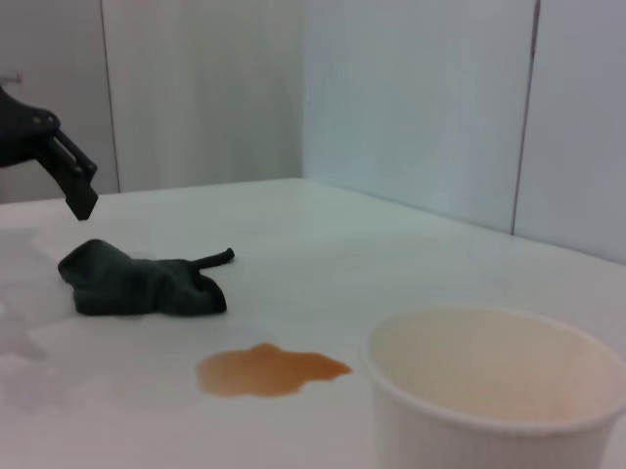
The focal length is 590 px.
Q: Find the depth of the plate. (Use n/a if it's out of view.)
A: n/a
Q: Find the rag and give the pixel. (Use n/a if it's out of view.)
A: x=138, y=283
